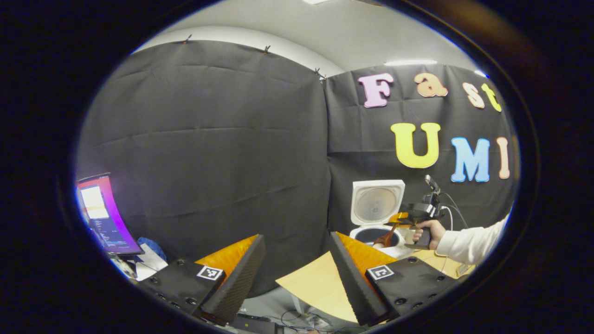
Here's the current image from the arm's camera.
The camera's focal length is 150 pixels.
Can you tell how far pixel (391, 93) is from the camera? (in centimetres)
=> The range from the camera to pixel (391, 93) is 79.9 centimeters.
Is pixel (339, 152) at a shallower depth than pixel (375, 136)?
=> No.
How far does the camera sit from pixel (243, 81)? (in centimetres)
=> Looking through the camera, pixel (243, 81) is about 70.6 centimeters away.
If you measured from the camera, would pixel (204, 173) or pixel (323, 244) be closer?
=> Of pixel (204, 173) and pixel (323, 244), the shallower in depth is pixel (204, 173).
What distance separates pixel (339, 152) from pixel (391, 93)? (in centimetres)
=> Taking depth into account, pixel (339, 152) and pixel (391, 93) are 70.9 centimeters apart.
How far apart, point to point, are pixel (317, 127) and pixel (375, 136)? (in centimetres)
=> The distance separating pixel (317, 127) and pixel (375, 136) is roughly 45.1 centimeters.
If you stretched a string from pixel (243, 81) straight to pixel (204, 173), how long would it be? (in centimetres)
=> The vector from pixel (243, 81) to pixel (204, 173) has a length of 64.7 centimeters.
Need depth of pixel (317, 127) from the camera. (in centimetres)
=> The range from the camera to pixel (317, 127) is 111.9 centimeters.
